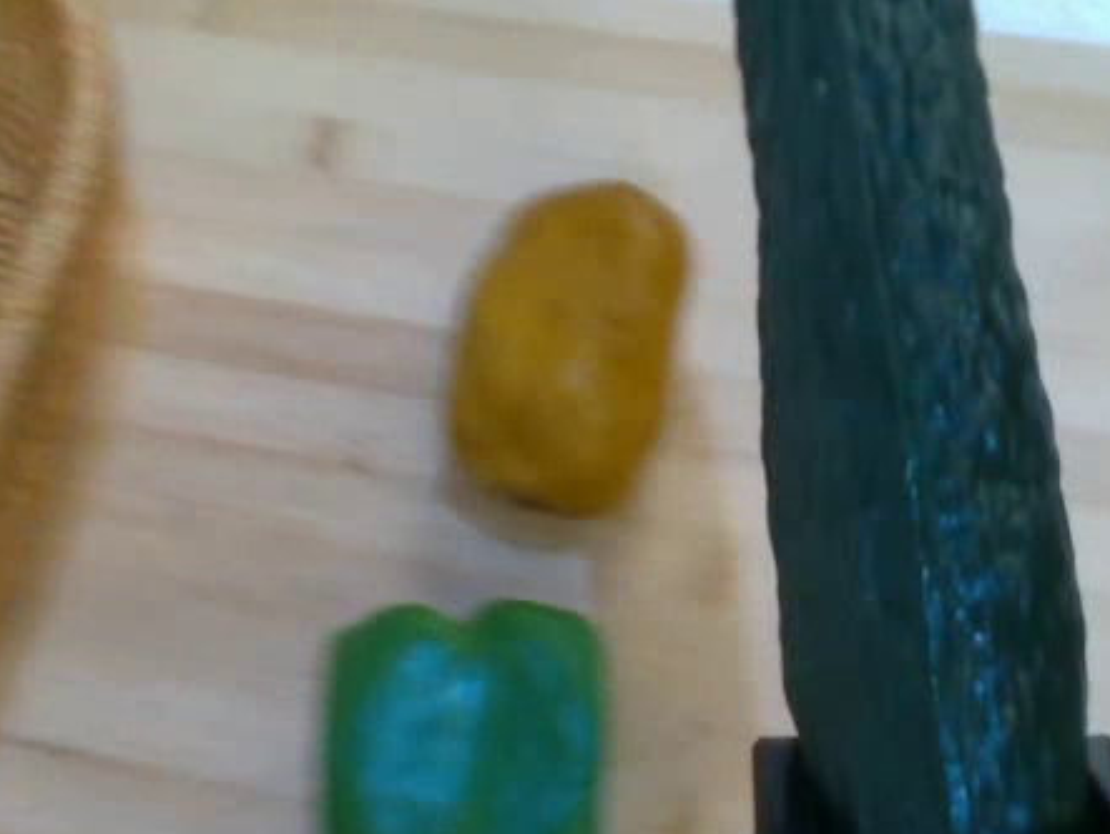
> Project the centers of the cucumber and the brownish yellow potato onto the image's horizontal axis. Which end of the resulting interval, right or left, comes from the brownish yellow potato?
left
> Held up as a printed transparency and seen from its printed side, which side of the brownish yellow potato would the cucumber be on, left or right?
right
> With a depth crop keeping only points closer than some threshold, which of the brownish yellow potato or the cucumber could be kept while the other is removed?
the cucumber
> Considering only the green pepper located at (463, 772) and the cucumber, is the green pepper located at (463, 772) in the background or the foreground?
the background
